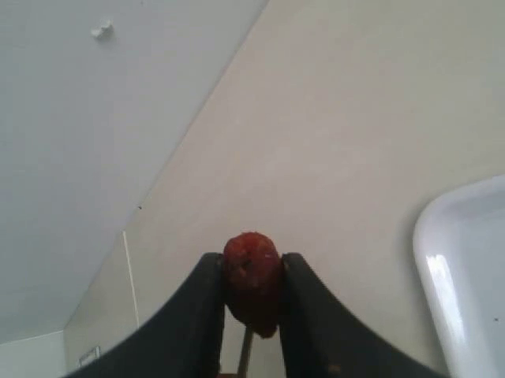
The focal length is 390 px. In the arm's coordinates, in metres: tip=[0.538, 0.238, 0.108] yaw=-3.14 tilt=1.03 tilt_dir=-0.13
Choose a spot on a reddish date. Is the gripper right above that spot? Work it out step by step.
Reddish date: at (251, 279)
Spot straight below the gripper: (475, 212)
Offset right in the image ≈ 0.013 m (measured parallel to the ground, though from here the point appears left of the landing spot)
Offset up in the image ≈ 0.007 m (measured parallel to the ground, though from here the point appears below the landing spot)
Image right, in the arm's axes = (cos(yaw), sin(yaw)) = (cos(-3.14), sin(-3.14)) = (-1.000, -0.002)
Image up, in the arm's axes = (-sin(yaw), cos(yaw)) = (0.002, -1.000)
Move = offset right × image right + offset up × image up = 0.013 × (-1.000, -0.002) + 0.007 × (0.002, -1.000) = (-0.013, -0.007) m
Goal = tip + move = (0.538, 0.238) + (-0.013, -0.007) = (0.525, 0.231) m
Distance to move = √((-0.013)² + (-0.007)²) = 0.015 m
Lined up (within 0.02 m)? 0.015 < 0.02, so yes
